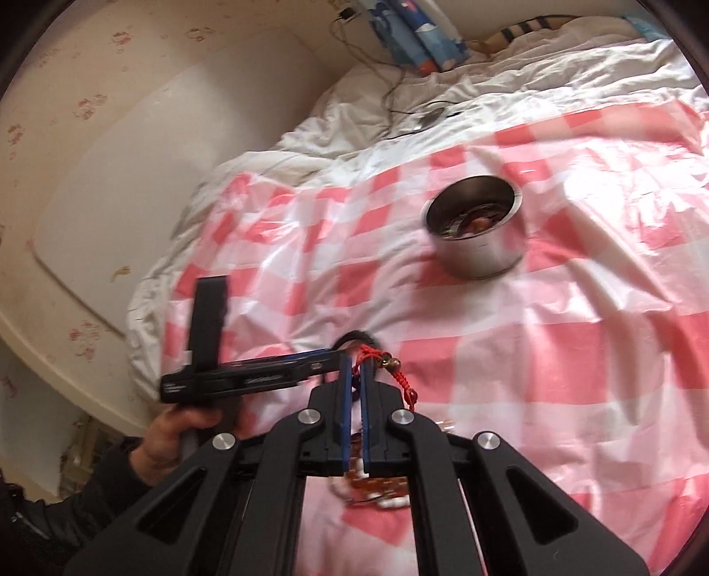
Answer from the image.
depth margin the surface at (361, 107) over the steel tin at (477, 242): 48.6 centimetres
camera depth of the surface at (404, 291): 27.5 centimetres
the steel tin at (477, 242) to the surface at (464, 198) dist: 8.7 centimetres
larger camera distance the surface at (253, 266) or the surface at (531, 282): the surface at (253, 266)
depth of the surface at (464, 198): 25.7 centimetres
